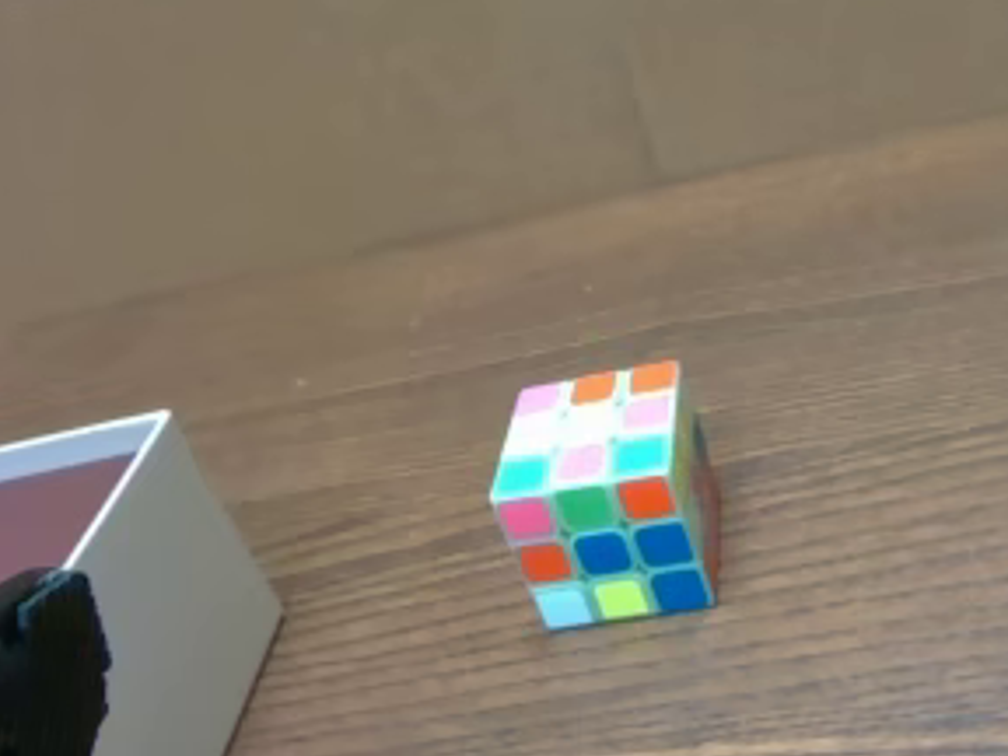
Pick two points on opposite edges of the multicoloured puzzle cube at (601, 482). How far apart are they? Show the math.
Physical size ≈ 7.5 cm
Edges: (583, 379), (625, 617)
Size in pixels = sqrt((625 - 583)^2 + (617 - 379)^2) = 242 px
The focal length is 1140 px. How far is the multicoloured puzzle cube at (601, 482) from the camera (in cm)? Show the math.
Distance from the camera = focal length * physical size / size in pixels = 1140 * 7.5 / 242 = 35.3 cm
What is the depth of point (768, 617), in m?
0.339
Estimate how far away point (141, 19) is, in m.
0.633
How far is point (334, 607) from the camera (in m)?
0.401
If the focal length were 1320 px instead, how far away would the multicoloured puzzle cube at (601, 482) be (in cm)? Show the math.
Distance from the camera = focal length * physical size / size in pixels = 1320 * 7.5 / 242 = 40.9 cm
